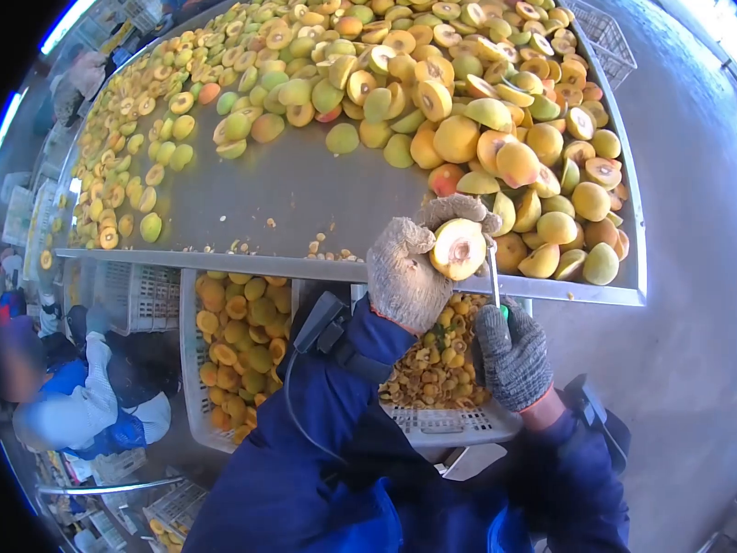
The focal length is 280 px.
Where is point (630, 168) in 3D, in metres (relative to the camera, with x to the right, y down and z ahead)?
(0.460, -0.206, 0.317)

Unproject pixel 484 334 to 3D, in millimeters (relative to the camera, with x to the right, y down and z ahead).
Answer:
(105, 54, 241)

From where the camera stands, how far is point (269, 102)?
1.447 ft

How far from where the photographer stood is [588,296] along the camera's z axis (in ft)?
1.03

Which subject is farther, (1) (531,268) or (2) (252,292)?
(2) (252,292)

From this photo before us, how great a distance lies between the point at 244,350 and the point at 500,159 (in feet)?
2.17

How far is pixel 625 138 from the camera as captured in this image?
31.8 centimetres

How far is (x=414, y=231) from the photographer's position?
245 millimetres

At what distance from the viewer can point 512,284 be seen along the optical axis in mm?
334

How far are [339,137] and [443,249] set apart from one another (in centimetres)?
29.6

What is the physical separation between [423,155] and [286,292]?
41.8 cm

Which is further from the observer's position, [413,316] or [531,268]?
[531,268]

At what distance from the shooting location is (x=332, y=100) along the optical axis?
1.348 feet

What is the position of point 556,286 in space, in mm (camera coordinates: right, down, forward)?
(255, 12, 326)

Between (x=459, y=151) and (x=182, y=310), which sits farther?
(x=182, y=310)

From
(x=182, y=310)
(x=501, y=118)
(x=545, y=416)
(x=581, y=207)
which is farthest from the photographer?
(x=182, y=310)

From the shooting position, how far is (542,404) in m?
0.23

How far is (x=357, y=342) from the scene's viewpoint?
10.88 inches

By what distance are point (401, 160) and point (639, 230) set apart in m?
0.42

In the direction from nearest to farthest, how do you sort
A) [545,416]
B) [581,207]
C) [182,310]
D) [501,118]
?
[545,416] < [501,118] < [581,207] < [182,310]

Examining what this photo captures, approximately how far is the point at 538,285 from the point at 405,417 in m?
0.47

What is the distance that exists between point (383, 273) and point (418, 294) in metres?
0.04

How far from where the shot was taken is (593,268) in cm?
30.0
